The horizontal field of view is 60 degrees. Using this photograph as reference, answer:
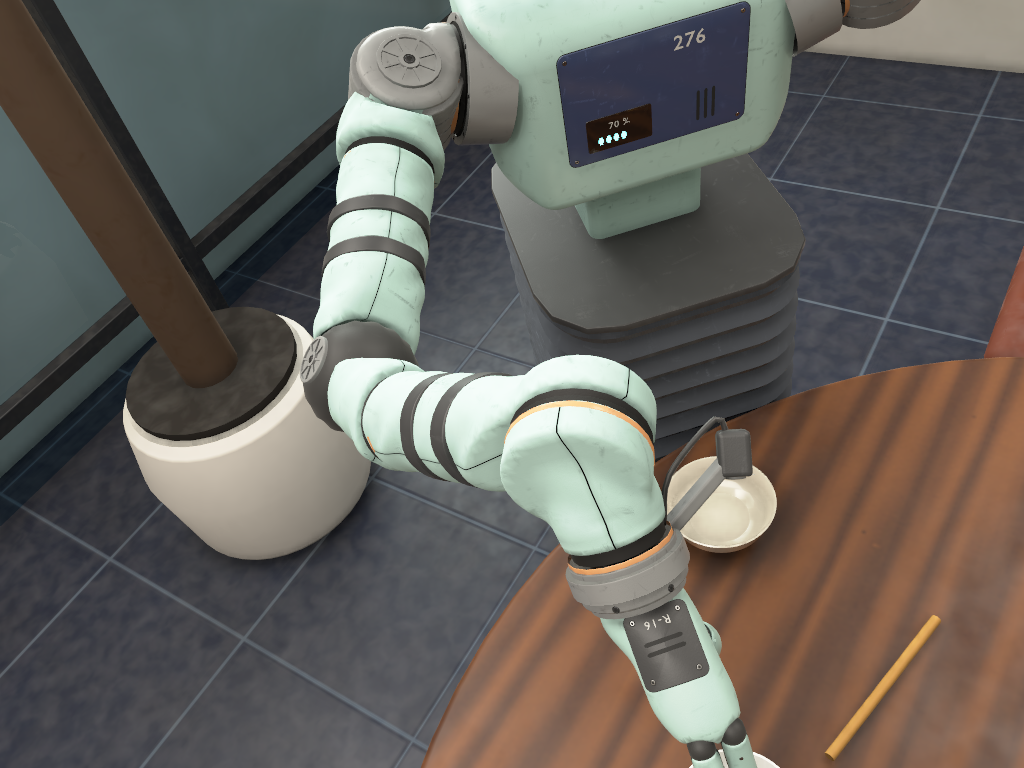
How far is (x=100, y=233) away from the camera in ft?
4.925

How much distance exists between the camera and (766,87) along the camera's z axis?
0.894 meters

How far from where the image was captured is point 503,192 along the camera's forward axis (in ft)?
3.806

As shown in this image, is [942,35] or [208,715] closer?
[208,715]

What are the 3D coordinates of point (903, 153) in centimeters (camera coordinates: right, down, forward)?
(110.9, -65.3, 250.5)

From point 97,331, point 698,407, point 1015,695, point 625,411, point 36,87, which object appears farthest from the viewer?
point 97,331

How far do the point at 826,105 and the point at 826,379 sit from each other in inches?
44.94

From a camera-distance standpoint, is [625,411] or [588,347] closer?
[625,411]

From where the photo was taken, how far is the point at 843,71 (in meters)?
2.840

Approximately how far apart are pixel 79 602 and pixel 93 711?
0.940 ft

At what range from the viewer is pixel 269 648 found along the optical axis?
181.8cm

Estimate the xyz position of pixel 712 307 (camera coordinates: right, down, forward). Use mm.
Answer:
(221, -84, 975)

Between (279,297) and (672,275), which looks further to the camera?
(279,297)

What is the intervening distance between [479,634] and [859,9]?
4.276 ft

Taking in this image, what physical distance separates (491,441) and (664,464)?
2.011 feet

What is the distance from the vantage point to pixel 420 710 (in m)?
1.667

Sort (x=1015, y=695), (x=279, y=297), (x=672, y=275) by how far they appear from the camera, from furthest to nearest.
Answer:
1. (x=279, y=297)
2. (x=672, y=275)
3. (x=1015, y=695)

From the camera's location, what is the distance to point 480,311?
2.393 metres

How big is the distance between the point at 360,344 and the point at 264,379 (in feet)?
3.822

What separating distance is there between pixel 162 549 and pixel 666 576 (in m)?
1.854

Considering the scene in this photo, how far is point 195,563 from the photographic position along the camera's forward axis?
6.564 ft

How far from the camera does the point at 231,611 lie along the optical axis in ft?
6.220

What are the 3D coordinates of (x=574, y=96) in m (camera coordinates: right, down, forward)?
(0.059, -0.273, 0.841)
